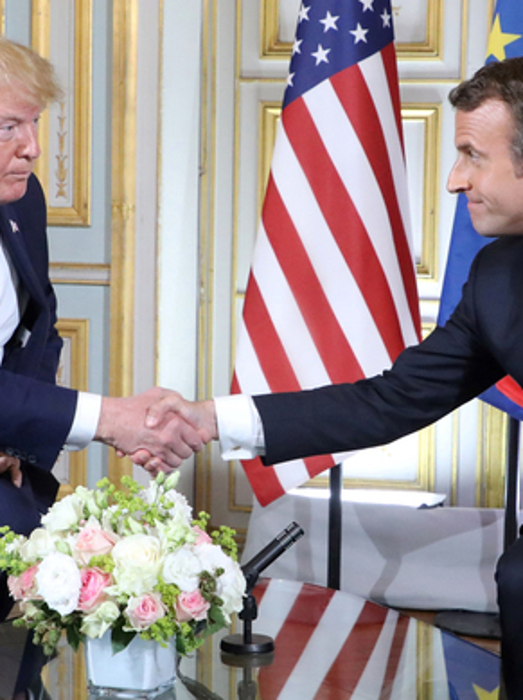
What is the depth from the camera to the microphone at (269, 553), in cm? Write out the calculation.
Edge pixels: (302, 528), (245, 591)
True span across the view ~ 12.1 cm
Span in the image = sqrt((302 - 245)**2 + (591 - 528)**2) = 85 px
Focal length ~ 1100 px
Distance = focal length * true span / span in the image = 1100 * 12.1 / 85 = 156.6 cm
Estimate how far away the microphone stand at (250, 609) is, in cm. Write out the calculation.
Edge pixels: (291, 522), (256, 656)
True span across the view ~ 20.3 cm
Span in the image = sqrt((291 - 256)**2 + (656 - 522)**2) = 138 px
Distance = focal length * true span / span in the image = 1100 * 20.3 / 138 = 161.8 cm
